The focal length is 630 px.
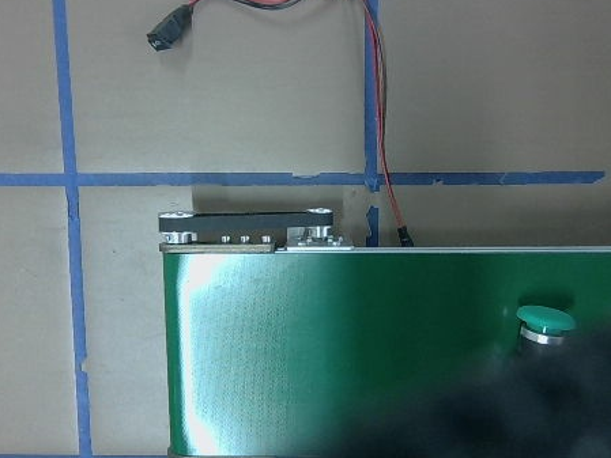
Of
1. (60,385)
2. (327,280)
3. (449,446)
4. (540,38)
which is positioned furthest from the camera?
(60,385)

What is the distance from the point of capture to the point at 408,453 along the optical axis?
172 mm

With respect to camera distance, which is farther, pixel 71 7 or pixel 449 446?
pixel 71 7

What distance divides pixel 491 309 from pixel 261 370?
0.167 meters

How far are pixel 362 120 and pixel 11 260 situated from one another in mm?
306

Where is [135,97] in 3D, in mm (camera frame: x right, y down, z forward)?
(-133, -103, 501)

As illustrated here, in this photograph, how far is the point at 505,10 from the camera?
48.5 centimetres

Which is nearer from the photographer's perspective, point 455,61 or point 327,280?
point 327,280

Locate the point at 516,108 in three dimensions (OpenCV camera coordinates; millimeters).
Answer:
(166, -95, 493)

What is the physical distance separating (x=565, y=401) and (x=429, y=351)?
0.247 m

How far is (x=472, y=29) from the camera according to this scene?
487 millimetres

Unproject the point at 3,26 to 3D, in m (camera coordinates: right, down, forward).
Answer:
(-0.234, -0.157, 0.499)

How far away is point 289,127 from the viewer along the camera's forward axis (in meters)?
0.500

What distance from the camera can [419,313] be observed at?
0.438 m

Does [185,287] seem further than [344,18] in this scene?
No

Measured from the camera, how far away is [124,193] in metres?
0.510

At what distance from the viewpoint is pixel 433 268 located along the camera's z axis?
1.426 feet

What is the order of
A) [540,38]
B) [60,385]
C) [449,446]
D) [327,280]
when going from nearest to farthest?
[449,446] < [327,280] < [540,38] < [60,385]

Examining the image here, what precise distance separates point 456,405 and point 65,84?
0.423 m

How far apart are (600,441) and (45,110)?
45.9cm

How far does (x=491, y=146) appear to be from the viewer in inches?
19.57

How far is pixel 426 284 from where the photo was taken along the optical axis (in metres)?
0.436

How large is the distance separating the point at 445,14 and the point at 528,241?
0.191 m
